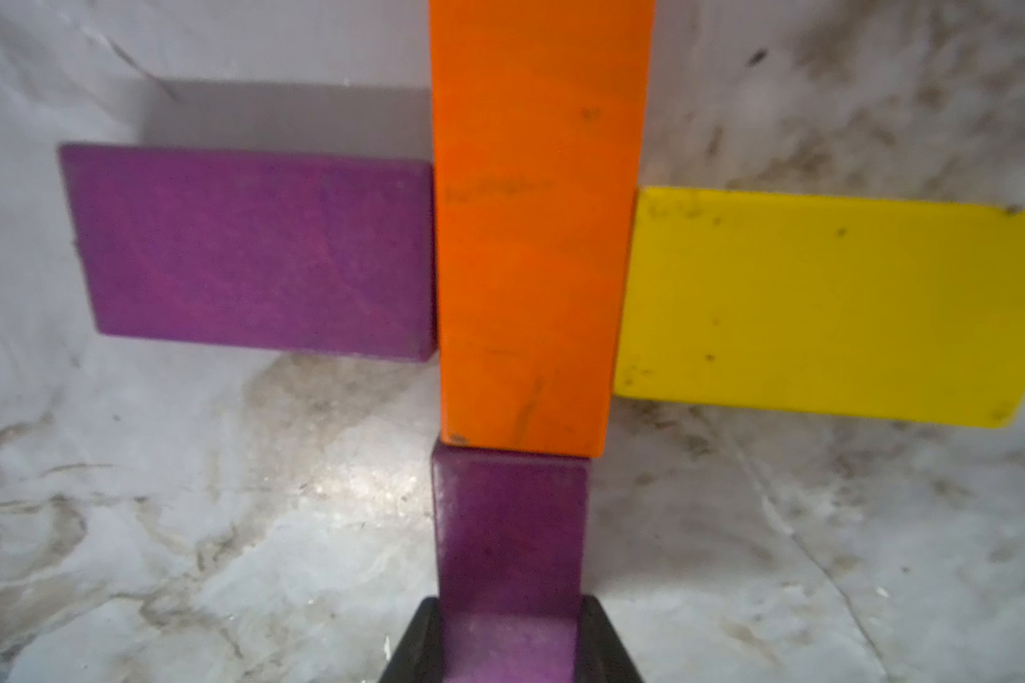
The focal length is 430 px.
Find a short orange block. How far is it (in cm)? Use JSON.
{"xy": [538, 67], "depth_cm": 5.5}
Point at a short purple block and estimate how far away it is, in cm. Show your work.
Position in the image: (276, 251)
Opposite edges: (76, 242), (433, 261)
Size in the image = sqrt((433 - 76)^2 + (261 - 242)^2) = 358 px
Actual size: about 5.9 cm
Distance from the camera = focal length * actual size / size in the image = 430 * 5.9 / 358 = 7.1 cm
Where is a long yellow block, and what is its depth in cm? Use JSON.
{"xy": [888, 309], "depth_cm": 6.1}
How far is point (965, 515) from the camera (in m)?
0.086
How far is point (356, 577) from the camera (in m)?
0.106
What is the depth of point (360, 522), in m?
0.100
